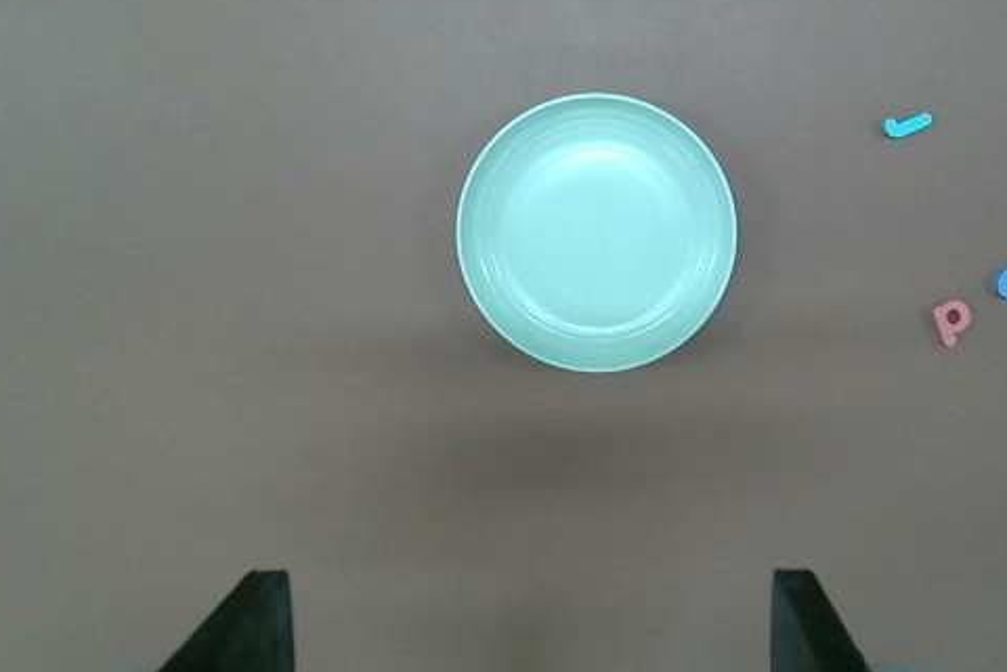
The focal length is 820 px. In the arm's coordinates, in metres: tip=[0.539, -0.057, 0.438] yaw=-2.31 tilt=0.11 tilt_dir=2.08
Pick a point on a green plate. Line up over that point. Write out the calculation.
Green plate: pixel (596, 234)
Going straight down, the gripper lands at: (591, 251)
Gap right in the image ≈ 0.003 m
Gap up in the image ≈ 0.013 m
Image right, in the arm's axes = (cos(yaw), sin(yaw)) = (cos(-2.31), sin(-2.31)) = (-0.674, -0.739)
Image up, in the arm's axes = (-sin(yaw), cos(yaw)) = (0.739, -0.674)
Move = gap right · image right + gap up · image up = 0.003 · (-0.674, -0.739) + 0.013 · (0.739, -0.674) = (0.008, -0.011) m
Goal = tip + move = (0.539, -0.057) + (0.008, -0.011) = (0.547, -0.068) m
Distance to move = √(0.008² + (-0.011)²) = 0.014 m
Lined up already (within 0.02 m)? 0.014 < 0.02, so yes
